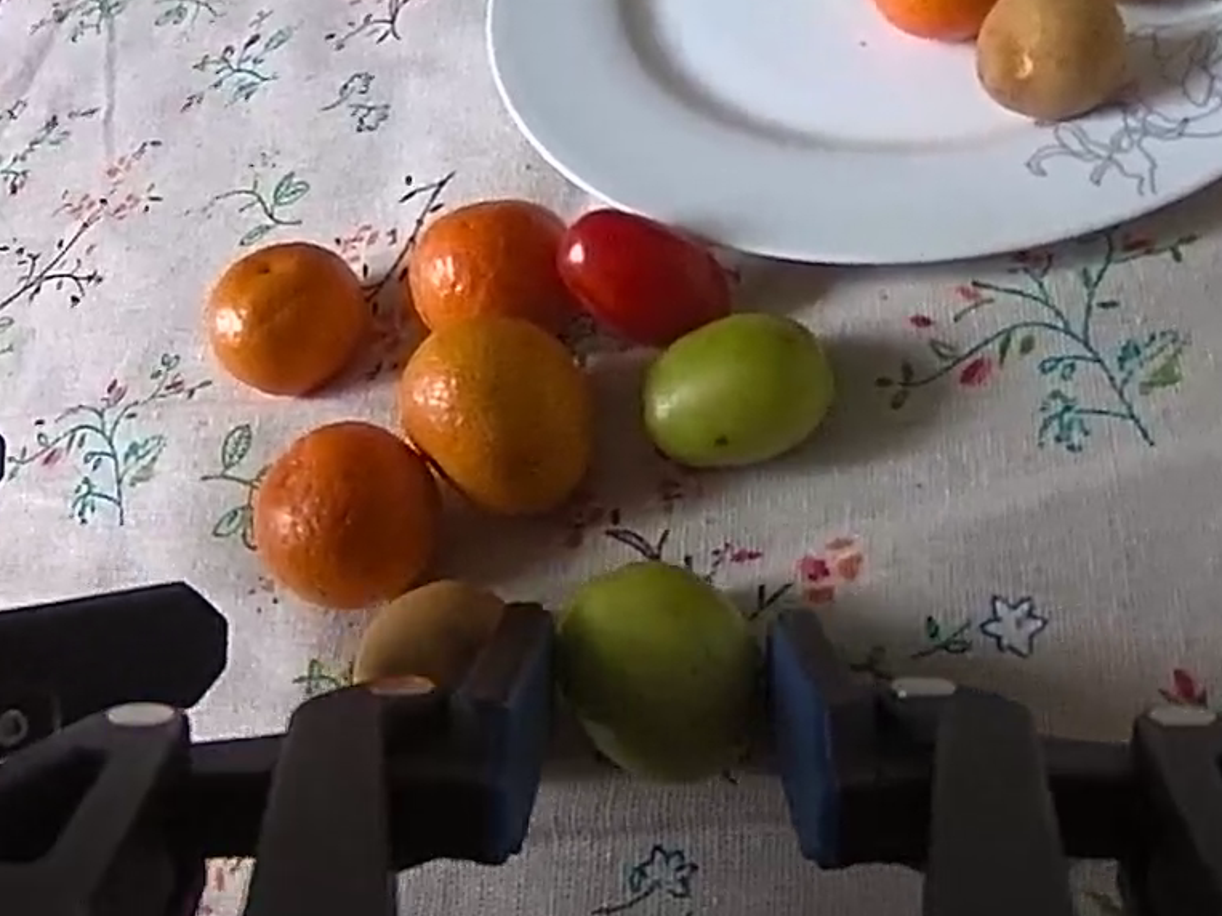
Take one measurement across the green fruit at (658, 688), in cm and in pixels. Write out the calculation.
True size ≈ 2.7 cm
Endpoints: (658, 562), (658, 780)
Size in the image = 780 - 562 = 218 px
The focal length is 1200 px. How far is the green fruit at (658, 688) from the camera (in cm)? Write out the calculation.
Depth = focal length × true size / size in the image = 1200 × 2.7 / 218 = 14.9 cm
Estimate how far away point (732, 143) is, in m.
0.23
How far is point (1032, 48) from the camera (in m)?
0.20
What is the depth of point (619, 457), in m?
0.21
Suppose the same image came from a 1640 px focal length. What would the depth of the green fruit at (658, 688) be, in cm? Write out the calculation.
Depth = focal length × true size / size in the image = 1640 × 2.7 / 218 = 20.3 cm
